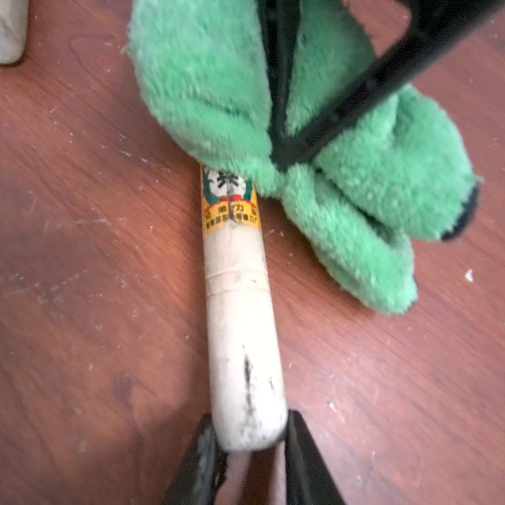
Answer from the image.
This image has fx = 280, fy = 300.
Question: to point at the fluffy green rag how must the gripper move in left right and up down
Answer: Right 1.6in; up 2.6in.

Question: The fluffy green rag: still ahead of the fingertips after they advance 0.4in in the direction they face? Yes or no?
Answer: Yes.

